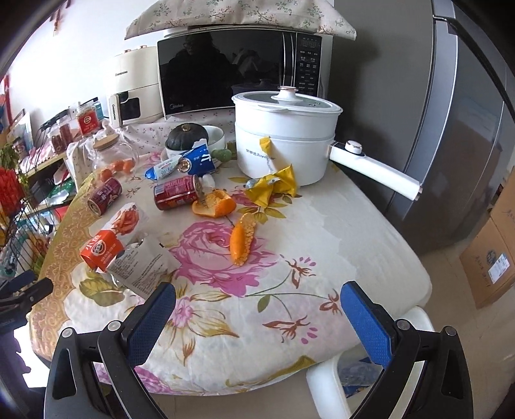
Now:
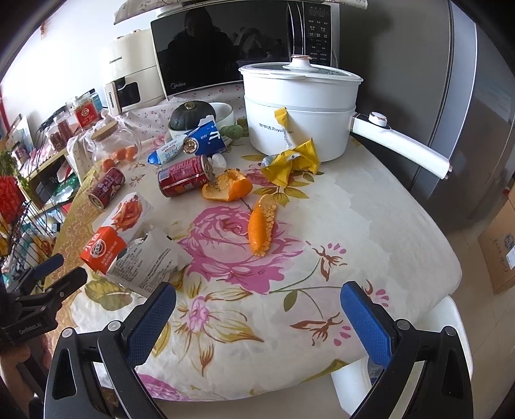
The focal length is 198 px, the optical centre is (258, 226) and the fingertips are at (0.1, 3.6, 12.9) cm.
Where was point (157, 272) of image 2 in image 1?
[149, 273]
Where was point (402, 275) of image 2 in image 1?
[368, 286]
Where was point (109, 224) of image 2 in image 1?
[109, 228]
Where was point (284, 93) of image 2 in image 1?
[268, 124]
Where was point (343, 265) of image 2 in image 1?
[312, 276]
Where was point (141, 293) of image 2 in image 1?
[134, 291]
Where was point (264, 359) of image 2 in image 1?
[239, 353]
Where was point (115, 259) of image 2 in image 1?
[114, 259]
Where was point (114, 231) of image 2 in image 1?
[113, 234]
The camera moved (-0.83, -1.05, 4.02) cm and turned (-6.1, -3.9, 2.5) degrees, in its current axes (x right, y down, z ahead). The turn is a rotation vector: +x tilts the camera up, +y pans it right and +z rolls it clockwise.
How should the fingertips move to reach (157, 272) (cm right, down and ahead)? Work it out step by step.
Same point in image 1: (149, 273)
Lens distortion: too large to triangulate
Depth ~ 20.0 cm
Right of the camera ~ -11.5 cm
Down from the camera ~ 5.2 cm
From the fingertips = (right, down, depth) - fingertips = (-11.5, 5.2, 20.0) - (0.1, 3.6, 12.9) = (-11.6, 1.6, 7.1) cm
Would closing now pinch that exact spot? no
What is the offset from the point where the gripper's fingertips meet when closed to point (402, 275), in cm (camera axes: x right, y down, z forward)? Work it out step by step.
Same point in image 1: (368, 286)
Lens distortion: too large to triangulate
Depth ~ 20.7 cm
Right of the camera ~ 19.0 cm
Down from the camera ~ 6.4 cm
From the fingertips = (right, down, depth) - fingertips = (19.0, 6.4, 20.7) - (0.1, 3.6, 12.9) = (18.9, 2.8, 7.8) cm
Would closing now pinch that exact spot? no
